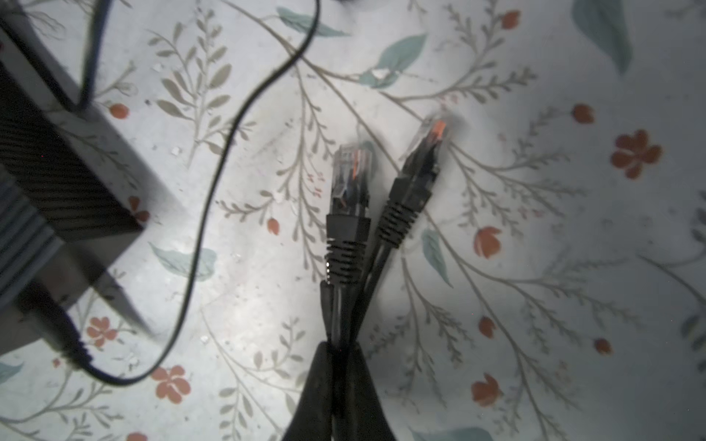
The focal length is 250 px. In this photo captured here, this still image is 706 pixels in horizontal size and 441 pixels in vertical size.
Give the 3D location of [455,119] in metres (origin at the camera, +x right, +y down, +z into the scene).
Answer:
(0.043, -0.034, 0.093)

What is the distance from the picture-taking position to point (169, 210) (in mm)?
100

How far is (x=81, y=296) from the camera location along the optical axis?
4.08 inches

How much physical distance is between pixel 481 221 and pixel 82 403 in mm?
182

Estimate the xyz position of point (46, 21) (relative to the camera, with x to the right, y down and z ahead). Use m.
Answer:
(-0.117, -0.072, 0.098)

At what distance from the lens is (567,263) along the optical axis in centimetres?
9.4

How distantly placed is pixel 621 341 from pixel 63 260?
7.86 inches

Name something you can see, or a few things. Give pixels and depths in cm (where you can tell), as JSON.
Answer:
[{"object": "thin black power lead", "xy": [210, 198], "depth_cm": 9.9}, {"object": "clear-tipped plug", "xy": [350, 174]}]

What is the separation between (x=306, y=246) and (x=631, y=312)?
0.126 meters

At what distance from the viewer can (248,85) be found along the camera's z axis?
0.316 ft

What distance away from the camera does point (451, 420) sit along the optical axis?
100 mm

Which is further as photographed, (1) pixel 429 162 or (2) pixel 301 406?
(1) pixel 429 162

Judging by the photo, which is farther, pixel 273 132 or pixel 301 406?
pixel 273 132

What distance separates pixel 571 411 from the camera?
0.319 feet

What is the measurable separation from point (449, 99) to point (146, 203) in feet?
0.412

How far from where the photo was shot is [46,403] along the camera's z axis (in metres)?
0.108

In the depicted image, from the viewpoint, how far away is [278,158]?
9.7 cm

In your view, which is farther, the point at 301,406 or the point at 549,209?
the point at 549,209
